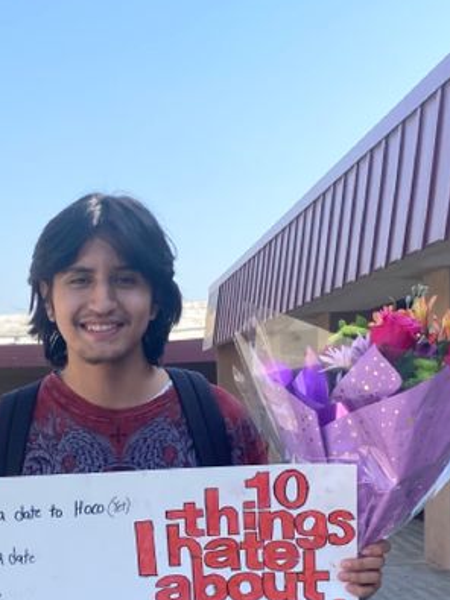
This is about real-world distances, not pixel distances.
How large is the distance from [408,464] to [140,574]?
499 mm

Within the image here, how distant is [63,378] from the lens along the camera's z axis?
1881mm

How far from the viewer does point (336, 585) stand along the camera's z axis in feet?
5.51

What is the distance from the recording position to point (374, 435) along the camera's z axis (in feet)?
5.66

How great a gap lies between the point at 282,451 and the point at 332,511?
0.69 feet

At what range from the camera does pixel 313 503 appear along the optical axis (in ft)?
5.53

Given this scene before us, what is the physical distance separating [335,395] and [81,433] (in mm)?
459

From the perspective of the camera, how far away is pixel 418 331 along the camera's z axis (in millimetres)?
1931

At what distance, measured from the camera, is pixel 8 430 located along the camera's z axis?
5.86 feet

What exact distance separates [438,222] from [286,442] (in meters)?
4.72

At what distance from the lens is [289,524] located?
5.55 feet

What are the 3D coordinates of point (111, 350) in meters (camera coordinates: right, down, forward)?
(-0.20, 0.09, 1.77)

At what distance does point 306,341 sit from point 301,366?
15 cm

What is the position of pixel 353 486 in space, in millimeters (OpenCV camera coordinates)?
(214, 312, 1680)

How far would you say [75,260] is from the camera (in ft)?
6.02

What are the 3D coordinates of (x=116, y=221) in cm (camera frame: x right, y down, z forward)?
(-20, -14, 185)

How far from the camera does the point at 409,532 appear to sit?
11.2 meters

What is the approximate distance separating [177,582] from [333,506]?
30 cm
